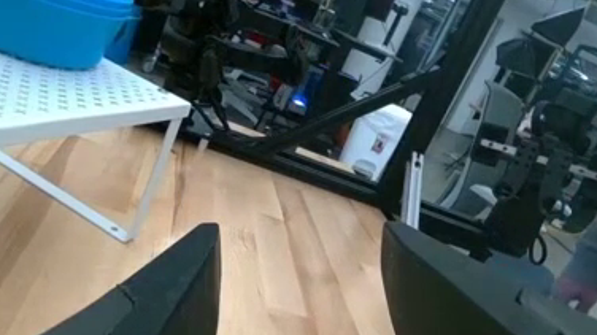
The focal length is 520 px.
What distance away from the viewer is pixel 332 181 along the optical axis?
0.83 meters

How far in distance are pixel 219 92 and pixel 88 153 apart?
234 mm

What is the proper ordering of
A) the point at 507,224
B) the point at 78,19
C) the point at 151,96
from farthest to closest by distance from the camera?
the point at 507,224 → the point at 151,96 → the point at 78,19

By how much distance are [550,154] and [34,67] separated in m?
0.80

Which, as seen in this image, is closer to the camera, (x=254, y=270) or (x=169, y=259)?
(x=169, y=259)

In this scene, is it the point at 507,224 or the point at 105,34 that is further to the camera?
the point at 507,224

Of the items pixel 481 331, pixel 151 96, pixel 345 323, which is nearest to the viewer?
pixel 481 331

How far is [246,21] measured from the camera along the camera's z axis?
0.77 m

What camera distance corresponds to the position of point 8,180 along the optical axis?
447mm

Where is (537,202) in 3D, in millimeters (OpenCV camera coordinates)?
(400, 59, 900)

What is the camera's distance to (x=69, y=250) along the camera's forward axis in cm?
39.7

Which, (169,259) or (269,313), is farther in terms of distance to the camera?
(269,313)

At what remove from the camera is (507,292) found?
0.08m

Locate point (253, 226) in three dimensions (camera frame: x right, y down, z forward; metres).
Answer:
(-0.053, 0.067, 0.587)

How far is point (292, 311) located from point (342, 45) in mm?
3201

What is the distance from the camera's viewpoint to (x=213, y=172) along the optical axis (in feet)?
2.23

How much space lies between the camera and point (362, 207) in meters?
0.82

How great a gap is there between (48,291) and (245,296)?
6.59 inches

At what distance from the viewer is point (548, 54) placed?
435.9 cm

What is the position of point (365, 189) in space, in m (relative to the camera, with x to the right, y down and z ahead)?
(0.107, 0.036, 0.854)

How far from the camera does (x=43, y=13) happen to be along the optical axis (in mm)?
312

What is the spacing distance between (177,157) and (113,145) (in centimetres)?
8.8

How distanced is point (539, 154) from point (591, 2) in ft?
14.91
